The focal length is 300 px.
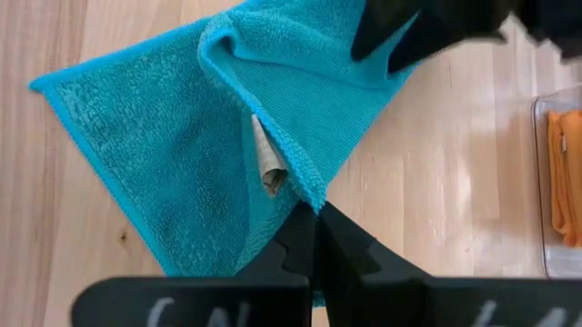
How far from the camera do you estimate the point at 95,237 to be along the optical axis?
0.151 metres

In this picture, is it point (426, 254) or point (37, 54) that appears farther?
point (426, 254)

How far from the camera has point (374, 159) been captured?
0.785 ft

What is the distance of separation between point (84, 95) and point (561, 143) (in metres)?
0.476

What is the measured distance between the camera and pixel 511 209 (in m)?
0.321

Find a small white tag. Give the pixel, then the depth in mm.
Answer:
(268, 173), 113 mm

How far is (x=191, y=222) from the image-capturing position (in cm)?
16.9

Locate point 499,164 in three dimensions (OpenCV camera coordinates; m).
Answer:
(0.227, 0.000, 0.319)

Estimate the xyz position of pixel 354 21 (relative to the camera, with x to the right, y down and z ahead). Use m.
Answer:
(0.048, -0.108, 0.221)

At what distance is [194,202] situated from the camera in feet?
0.559

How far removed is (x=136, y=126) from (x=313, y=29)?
132 mm

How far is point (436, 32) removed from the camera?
20.8 cm

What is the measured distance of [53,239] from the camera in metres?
0.144

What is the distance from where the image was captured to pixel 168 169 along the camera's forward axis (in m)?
0.167

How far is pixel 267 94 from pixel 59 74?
0.371ft

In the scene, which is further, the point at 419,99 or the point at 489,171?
the point at 489,171

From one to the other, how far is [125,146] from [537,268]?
1.412 feet

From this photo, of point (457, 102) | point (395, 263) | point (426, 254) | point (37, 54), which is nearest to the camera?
point (395, 263)
